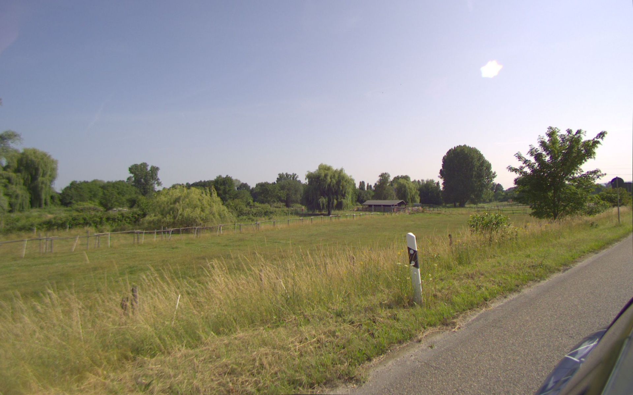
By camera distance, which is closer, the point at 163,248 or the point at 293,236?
the point at 163,248

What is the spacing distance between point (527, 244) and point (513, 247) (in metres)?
1.00

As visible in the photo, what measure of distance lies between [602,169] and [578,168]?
1.23 meters

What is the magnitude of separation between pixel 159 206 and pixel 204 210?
6552mm

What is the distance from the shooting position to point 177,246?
27094 millimetres

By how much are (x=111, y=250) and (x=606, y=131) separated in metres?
35.2

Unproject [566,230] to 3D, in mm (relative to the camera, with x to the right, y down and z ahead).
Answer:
(11610, 1642, 14970)

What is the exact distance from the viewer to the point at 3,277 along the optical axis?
53.5 feet

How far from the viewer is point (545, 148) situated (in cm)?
2109

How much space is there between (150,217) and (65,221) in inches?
409

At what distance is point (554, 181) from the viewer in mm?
20851

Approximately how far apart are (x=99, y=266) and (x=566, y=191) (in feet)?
97.3

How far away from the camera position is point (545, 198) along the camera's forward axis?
71.9 feet

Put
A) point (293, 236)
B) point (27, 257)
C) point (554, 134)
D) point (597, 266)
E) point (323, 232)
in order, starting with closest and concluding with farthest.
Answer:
point (597, 266), point (554, 134), point (27, 257), point (293, 236), point (323, 232)

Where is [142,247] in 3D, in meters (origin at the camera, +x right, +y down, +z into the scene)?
(-14.53, 4.44, 27.99)

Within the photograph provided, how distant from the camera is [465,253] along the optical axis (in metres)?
8.90

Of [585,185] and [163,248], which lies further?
[163,248]

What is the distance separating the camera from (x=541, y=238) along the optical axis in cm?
1241

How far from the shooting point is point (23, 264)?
20057 millimetres

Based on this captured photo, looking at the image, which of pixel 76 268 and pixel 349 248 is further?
pixel 349 248

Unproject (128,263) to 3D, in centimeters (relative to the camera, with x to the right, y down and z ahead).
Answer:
(-1102, 403, 1958)

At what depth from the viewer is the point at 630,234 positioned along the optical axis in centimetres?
1367

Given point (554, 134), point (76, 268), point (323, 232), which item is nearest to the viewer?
point (76, 268)
